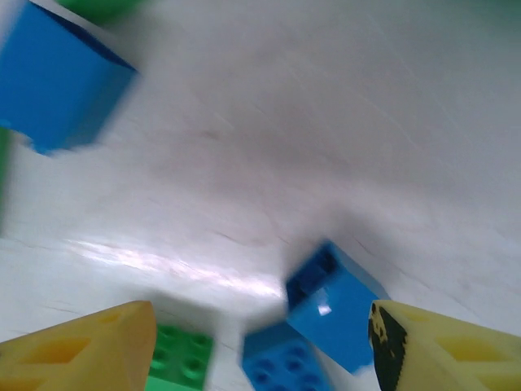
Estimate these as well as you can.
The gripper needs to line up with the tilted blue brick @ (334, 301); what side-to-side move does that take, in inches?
Looks like 1.1 in right.
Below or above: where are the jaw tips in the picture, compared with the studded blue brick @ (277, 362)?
The jaw tips appear above the studded blue brick @ (277, 362) in the picture.
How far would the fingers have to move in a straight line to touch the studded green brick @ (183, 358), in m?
About 0.074 m from the studded green brick @ (183, 358).
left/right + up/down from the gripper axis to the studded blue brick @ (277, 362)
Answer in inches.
The alignment correction needed for the studded blue brick @ (277, 362) in the gripper's frame is 0.3 in right and 2.4 in down.
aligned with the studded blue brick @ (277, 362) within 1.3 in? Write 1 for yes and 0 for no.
0
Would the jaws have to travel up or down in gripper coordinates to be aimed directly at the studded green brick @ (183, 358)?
In the end effector's frame, pointing straight at the studded green brick @ (183, 358) requires the gripper to move down.
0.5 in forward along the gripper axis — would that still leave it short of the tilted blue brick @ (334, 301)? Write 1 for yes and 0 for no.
1
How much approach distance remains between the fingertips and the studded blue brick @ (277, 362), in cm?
2.9 cm from the fingertips.
